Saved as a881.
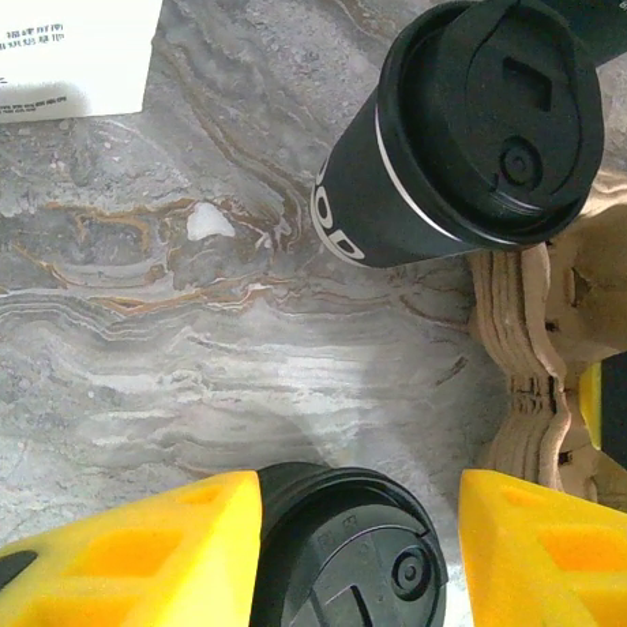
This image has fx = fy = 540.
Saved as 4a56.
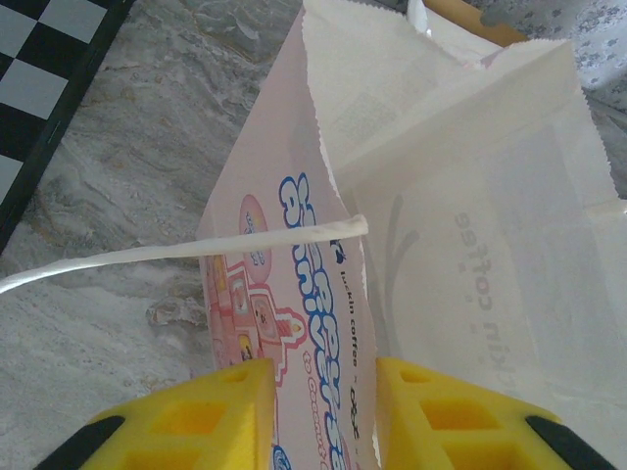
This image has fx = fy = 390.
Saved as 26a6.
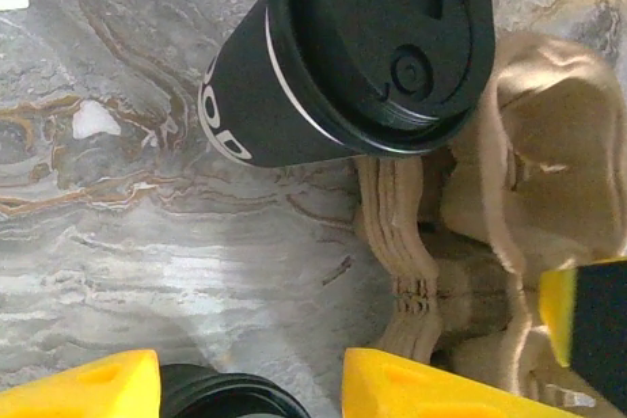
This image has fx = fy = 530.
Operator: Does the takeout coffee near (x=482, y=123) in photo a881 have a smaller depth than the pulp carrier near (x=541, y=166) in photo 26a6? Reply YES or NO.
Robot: YES
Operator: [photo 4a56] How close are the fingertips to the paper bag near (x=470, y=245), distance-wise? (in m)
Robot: Approx. 0.134 m
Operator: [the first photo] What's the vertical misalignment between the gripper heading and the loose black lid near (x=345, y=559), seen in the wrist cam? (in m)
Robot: 0.085 m down
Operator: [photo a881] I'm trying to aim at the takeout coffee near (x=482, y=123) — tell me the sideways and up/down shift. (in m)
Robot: 0.037 m to the right, 0.050 m up
